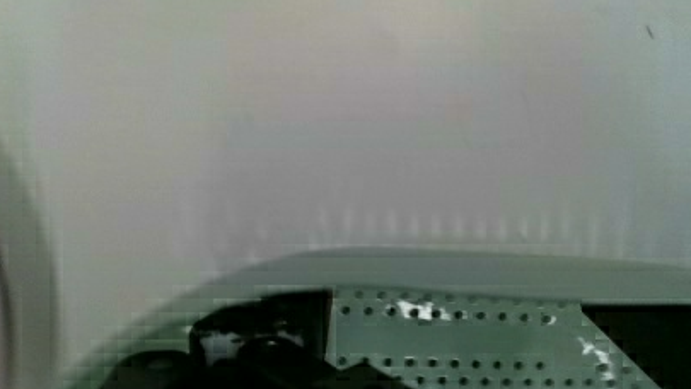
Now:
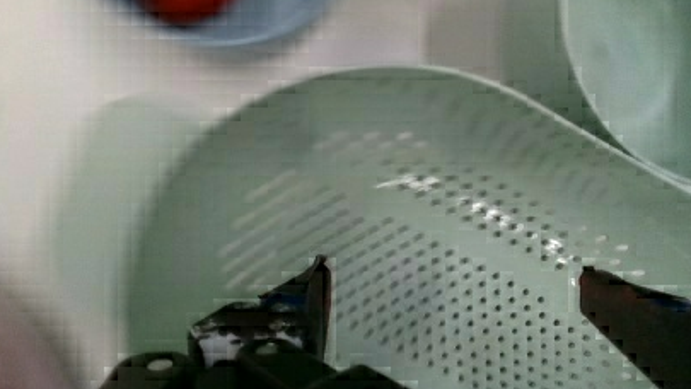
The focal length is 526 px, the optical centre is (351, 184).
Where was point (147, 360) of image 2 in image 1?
on the gripper
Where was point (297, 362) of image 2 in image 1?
on the gripper
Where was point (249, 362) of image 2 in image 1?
on the gripper
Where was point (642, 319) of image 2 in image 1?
on the gripper
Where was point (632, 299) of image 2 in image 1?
moved
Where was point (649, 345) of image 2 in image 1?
on the gripper
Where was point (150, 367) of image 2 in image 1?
on the gripper
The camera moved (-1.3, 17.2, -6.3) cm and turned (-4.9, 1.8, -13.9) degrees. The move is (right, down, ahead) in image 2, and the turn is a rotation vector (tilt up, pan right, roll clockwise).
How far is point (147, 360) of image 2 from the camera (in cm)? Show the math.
Same point in image 1: it moves with the camera, so can't triangulate
Depth by eye: about 9.5 cm
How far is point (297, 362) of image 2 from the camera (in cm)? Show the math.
Same point in image 1: it moves with the camera, so can't triangulate
Depth by eye: about 9.7 cm
